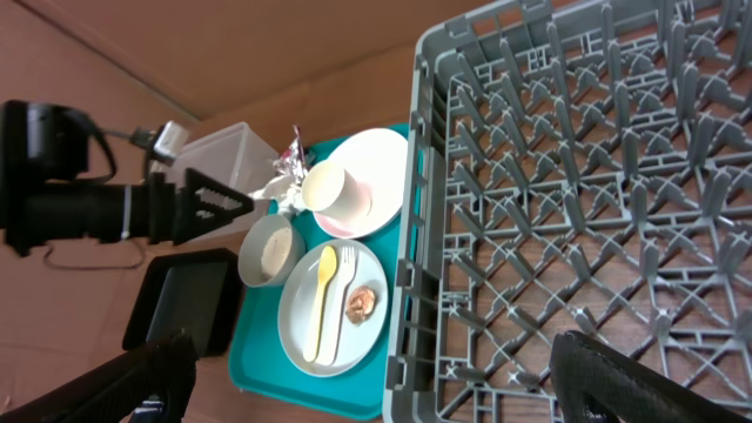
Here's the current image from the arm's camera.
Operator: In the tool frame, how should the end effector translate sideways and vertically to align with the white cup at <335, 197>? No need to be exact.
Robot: You'd move 5 centimetres left and 12 centimetres down.
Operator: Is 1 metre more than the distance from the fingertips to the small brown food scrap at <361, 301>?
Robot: yes
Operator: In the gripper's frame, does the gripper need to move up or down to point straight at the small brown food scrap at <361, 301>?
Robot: Go down.
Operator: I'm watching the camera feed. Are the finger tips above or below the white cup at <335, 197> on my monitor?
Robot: The finger tips appear below the white cup at <335, 197> in the frame.
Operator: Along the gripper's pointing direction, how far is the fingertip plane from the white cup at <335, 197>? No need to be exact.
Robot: 39 centimetres.
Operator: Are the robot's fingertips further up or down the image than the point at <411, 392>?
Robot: In the image, the robot's fingertips appear further up.
